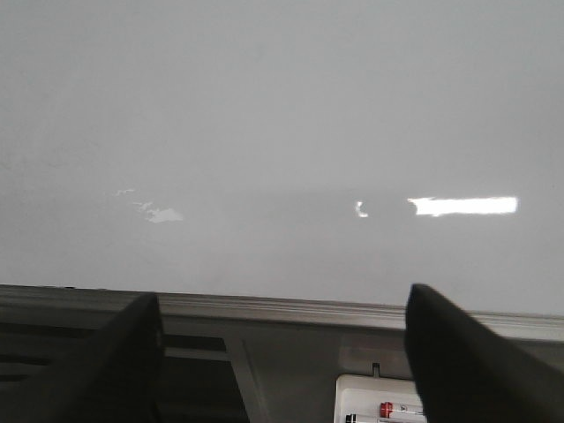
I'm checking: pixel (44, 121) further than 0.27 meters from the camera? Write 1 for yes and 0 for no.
1
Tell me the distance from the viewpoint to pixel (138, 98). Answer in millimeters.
Approximately 372 millimeters.
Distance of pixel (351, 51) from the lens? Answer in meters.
Estimated at 0.323 meters.
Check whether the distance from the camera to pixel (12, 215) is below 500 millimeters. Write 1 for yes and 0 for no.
1
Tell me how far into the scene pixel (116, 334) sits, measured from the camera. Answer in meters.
Close to 0.090 meters.
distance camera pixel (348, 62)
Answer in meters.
It's 0.325 meters away.
